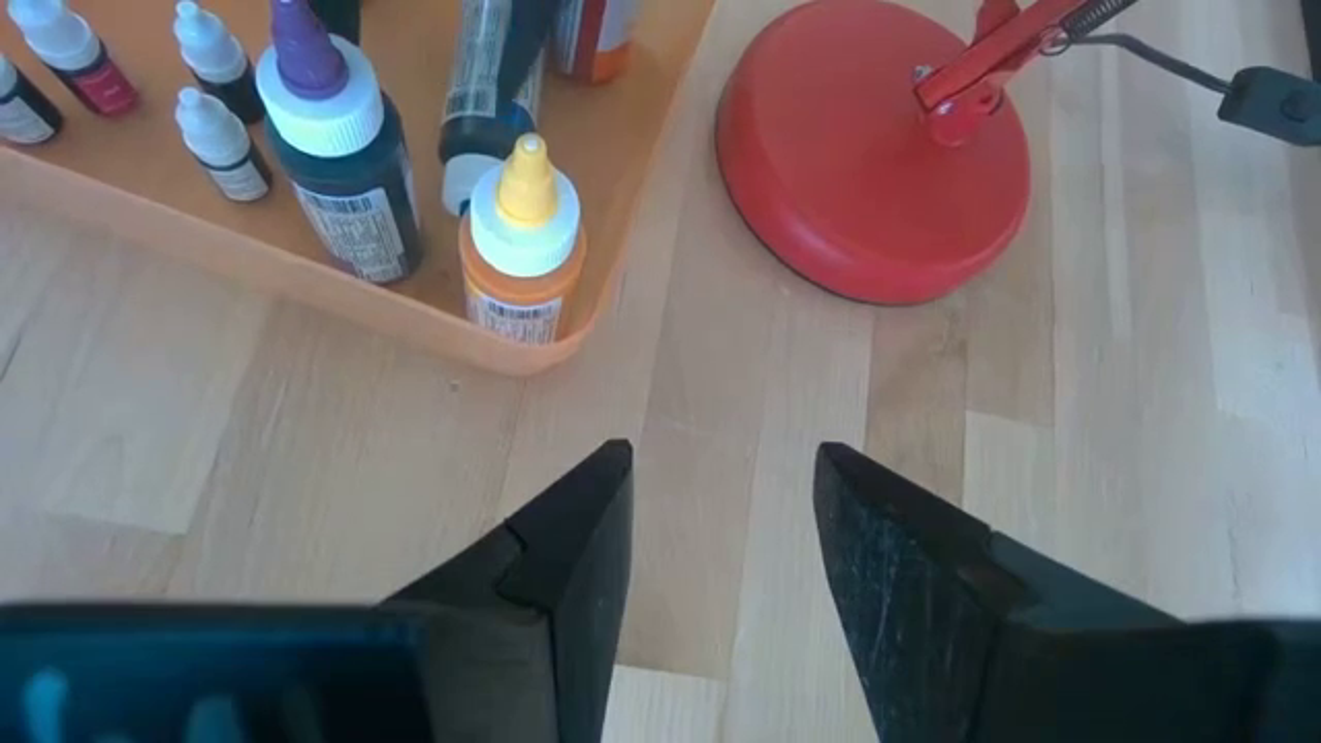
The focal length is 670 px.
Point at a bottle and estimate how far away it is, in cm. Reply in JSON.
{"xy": [521, 234], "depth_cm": 16.6}
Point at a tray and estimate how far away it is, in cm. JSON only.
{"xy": [116, 195], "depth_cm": 18.5}
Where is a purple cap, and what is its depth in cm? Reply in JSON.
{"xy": [310, 60], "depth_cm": 15.5}
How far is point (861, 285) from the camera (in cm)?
28.4
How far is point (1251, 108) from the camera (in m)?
0.338
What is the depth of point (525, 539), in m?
0.072
